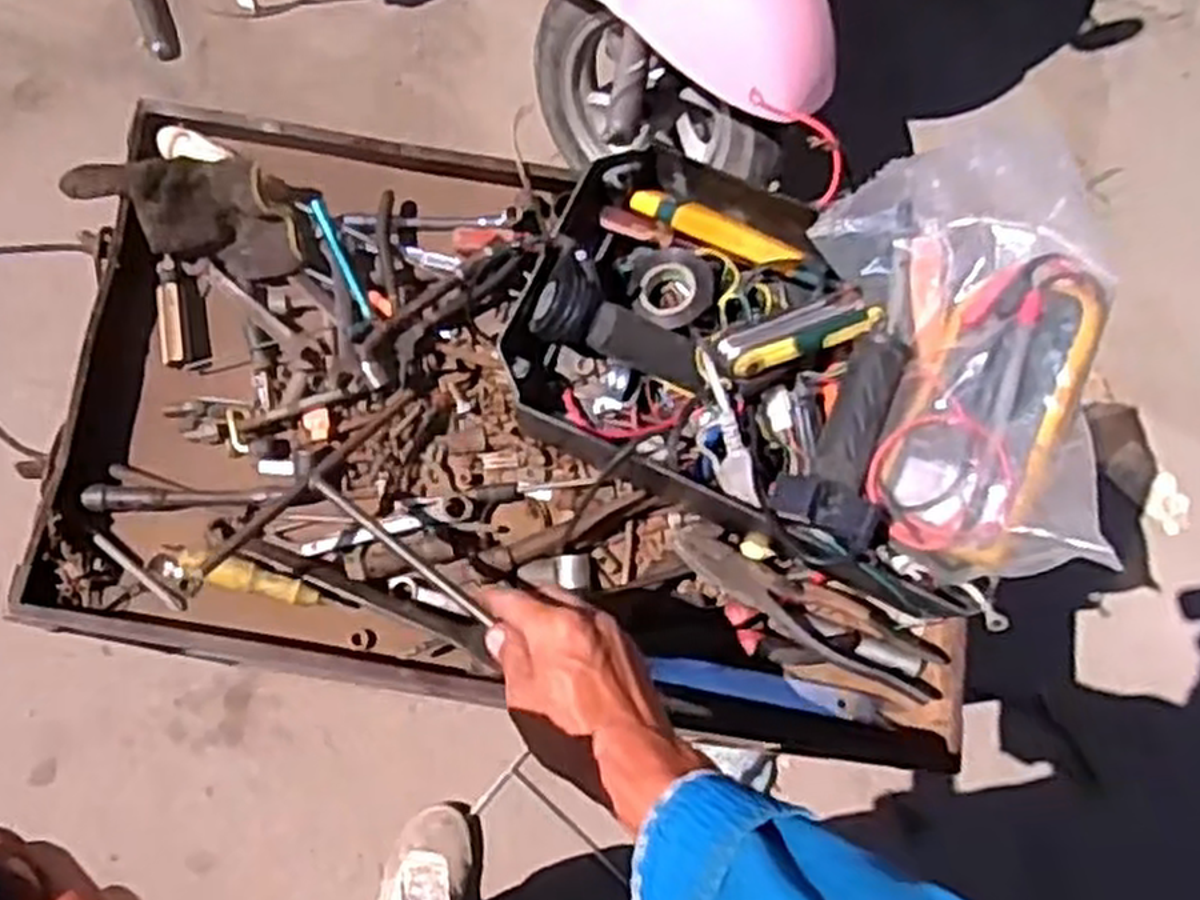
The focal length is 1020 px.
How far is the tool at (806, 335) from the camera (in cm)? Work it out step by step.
Opposite edges: (721, 370), (878, 310)
True size across the view: about 11.4 cm
Size in the image = sqrt((878 - 721)^2 + (370 - 310)^2) = 168 px
Distance from the camera = focal length * true size / size in the image = 1020 * 11.4 / 168 = 69.2 cm
